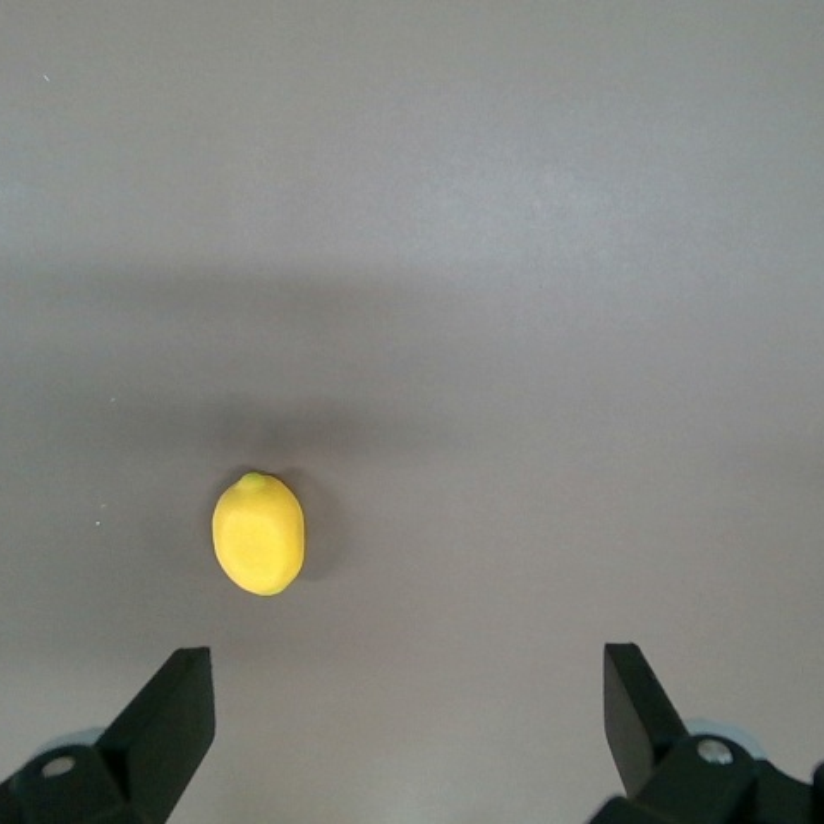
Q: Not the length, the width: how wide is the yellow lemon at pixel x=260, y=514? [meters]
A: About 0.060 m
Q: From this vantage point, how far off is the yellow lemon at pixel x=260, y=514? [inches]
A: About 17.7 in
